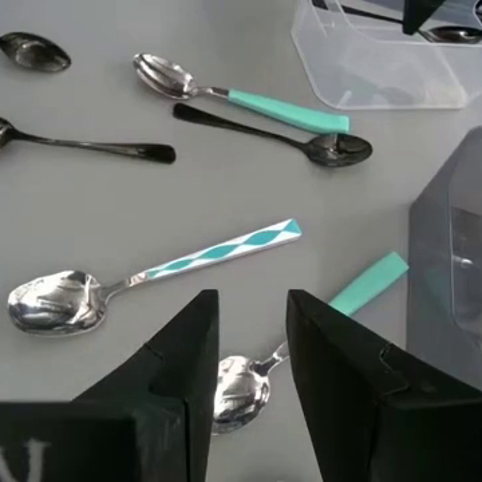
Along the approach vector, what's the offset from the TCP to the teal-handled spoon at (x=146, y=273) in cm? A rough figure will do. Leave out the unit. 16
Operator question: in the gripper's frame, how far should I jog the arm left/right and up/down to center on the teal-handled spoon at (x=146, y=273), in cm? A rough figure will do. 6 to the left, then 7 down
